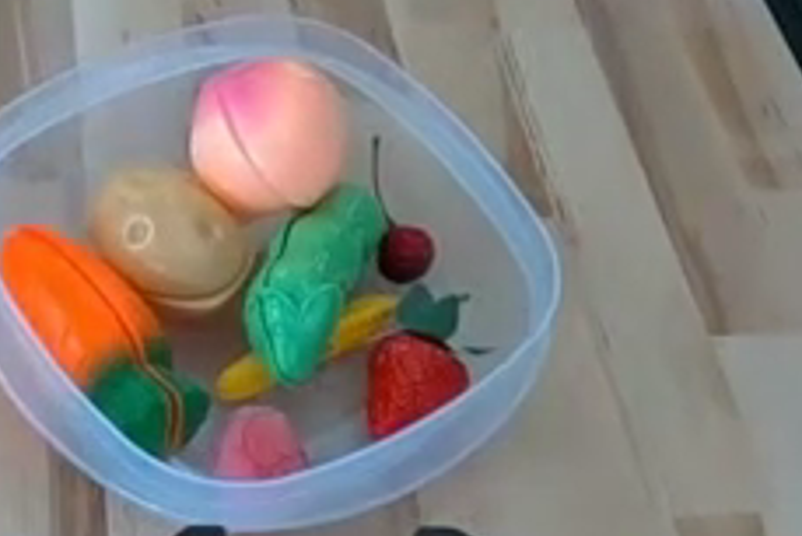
Would the centre of the photo get closer to the peach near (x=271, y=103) if the peach were nudged slightly leftward? no
If the peach were pushed directly away from the centre of the photo, which way would it move in the image, right or left? left
